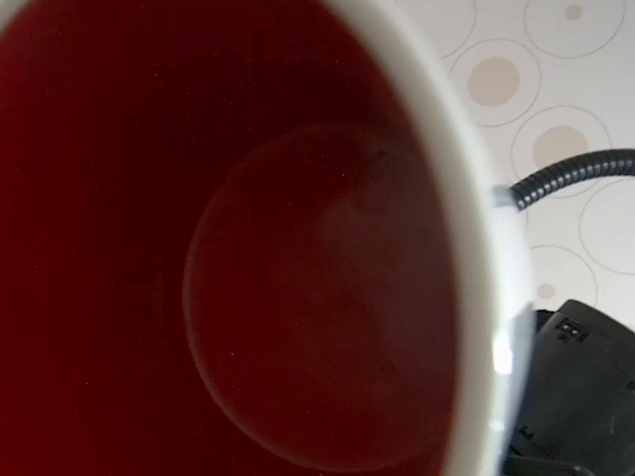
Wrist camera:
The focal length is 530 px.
point (489, 109) camera depth (millimetres): 751
foreground pick, point (628, 448) vs point (476, 180): point (476, 180)
nearest to cam (point (495, 95)|point (599, 431)): point (599, 431)
